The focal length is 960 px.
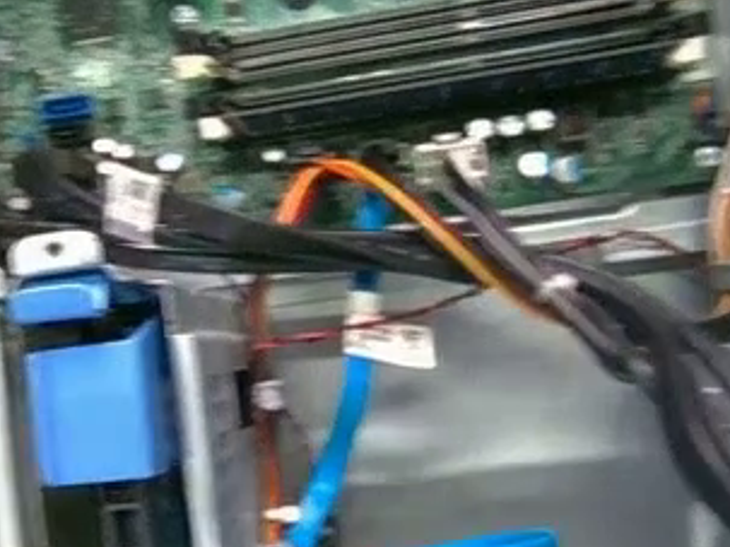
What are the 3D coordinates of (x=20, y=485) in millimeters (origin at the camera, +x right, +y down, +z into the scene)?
(-67, 41, 177)

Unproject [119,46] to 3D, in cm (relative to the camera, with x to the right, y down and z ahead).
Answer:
(-8.4, -7.7, 32.5)

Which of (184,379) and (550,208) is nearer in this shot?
(184,379)

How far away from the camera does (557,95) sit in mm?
315

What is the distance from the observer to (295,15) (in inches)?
12.74

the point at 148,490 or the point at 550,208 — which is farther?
the point at 550,208

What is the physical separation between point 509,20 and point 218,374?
16.3 cm

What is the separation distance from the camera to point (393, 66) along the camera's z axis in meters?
0.32

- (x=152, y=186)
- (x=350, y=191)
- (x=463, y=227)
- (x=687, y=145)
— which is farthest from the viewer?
(x=687, y=145)

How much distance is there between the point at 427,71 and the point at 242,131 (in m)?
0.06

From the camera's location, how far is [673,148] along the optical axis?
316 millimetres

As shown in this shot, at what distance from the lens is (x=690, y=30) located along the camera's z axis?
300 millimetres

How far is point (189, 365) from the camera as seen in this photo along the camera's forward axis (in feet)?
0.61

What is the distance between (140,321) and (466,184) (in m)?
0.12

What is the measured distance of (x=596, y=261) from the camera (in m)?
0.32

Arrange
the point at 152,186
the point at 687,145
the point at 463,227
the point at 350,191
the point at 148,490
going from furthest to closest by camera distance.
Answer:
the point at 687,145 → the point at 350,191 → the point at 463,227 → the point at 152,186 → the point at 148,490

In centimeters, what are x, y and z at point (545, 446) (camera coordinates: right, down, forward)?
(6.0, 5.8, 32.8)

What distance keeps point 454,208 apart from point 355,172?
30 millimetres

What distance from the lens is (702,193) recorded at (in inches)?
12.60

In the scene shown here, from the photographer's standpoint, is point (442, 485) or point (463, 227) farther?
point (442, 485)

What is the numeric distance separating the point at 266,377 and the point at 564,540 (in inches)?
5.11

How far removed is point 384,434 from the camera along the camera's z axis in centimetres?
32.9

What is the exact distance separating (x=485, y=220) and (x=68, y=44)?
6.30 inches
